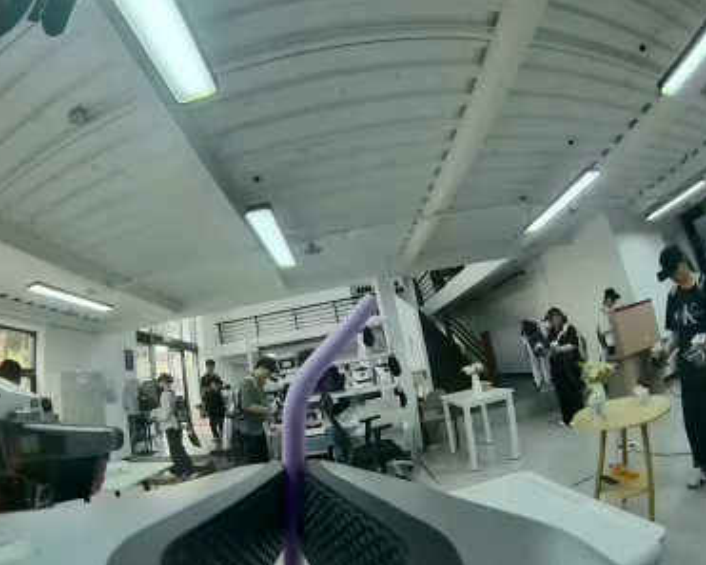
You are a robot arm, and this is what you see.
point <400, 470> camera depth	8.9 feet
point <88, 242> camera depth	7.1 feet
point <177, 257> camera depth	9.7 feet
